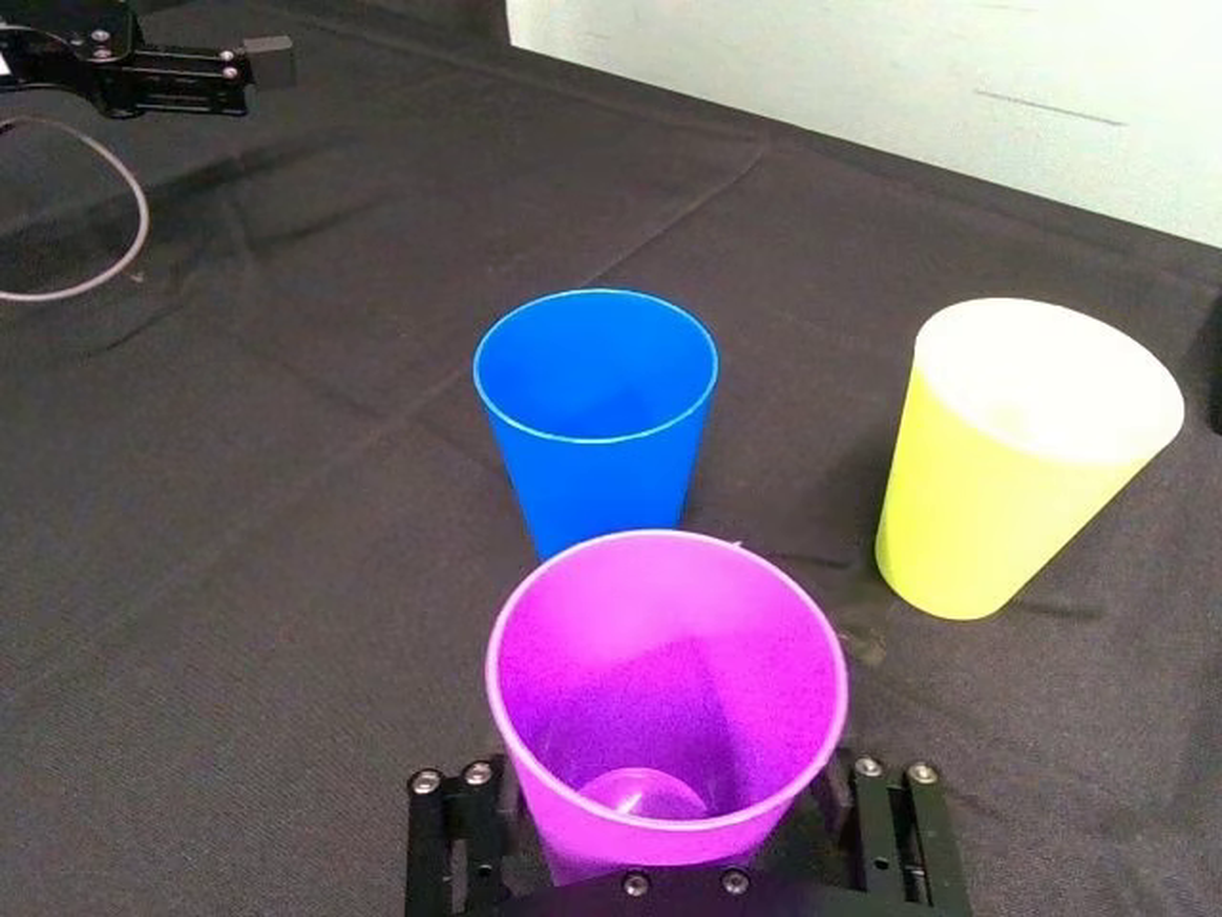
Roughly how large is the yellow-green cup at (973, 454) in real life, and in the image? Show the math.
Physical size ≈ 9.0 cm
Opposite edges: (876, 549), (1106, 325)
Apparent size = √((1106 − 876)² + (549 − 325)²) = 321 px
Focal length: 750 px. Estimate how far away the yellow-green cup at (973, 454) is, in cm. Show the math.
Depth = focal length × physical size / apparent size = 750 × 9.0 / 321 = 21.0 cm
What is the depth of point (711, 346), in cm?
20.1
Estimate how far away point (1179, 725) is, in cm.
21.1
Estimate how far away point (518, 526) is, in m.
0.27
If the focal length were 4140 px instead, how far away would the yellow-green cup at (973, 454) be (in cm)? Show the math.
Depth = focal length × physical size / apparent size = 4140 × 9.0 / 321 = 116.1 cm
